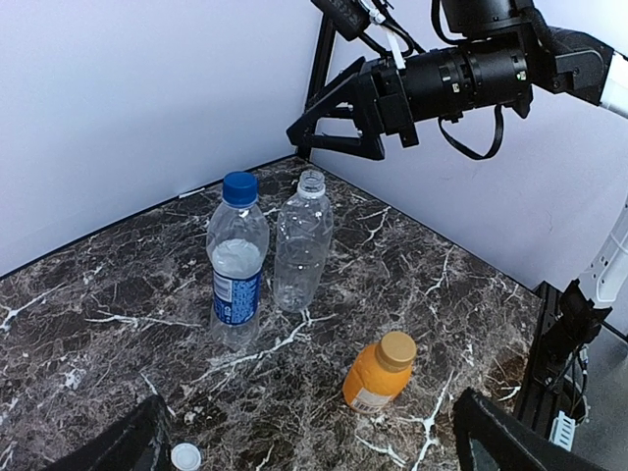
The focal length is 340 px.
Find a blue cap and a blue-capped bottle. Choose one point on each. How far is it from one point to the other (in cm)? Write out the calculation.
Blue cap: at (238, 185), depth ≈ 28.1 cm
Blue-capped bottle: at (238, 228), depth ≈ 29.8 cm
Difference across the image ≈ 3.6 cm
Depth difference = 29.8 - 28.1 = 1.7 cm
Straight-line distance = √(difference across the image² + depth difference²) = √(3.6² + 1.7²) = 4.0 cm
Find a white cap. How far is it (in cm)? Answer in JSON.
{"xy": [186, 455], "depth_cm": 28.3}
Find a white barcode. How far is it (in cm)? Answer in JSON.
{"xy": [221, 284], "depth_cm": 33.1}
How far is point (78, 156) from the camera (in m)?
0.461
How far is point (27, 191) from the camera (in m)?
0.410
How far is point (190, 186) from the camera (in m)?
0.706
